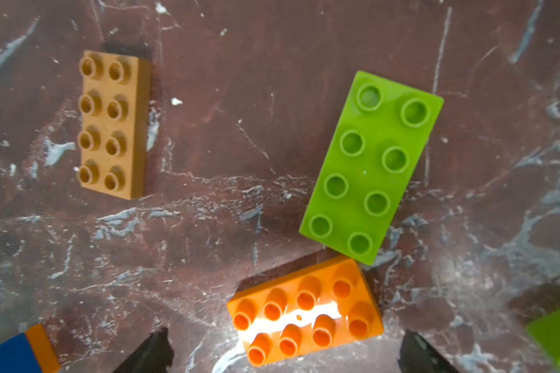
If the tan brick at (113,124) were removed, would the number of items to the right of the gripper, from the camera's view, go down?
No
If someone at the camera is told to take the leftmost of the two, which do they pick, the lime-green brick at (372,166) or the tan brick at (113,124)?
The tan brick
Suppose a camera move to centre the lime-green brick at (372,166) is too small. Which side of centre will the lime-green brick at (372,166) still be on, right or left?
Right
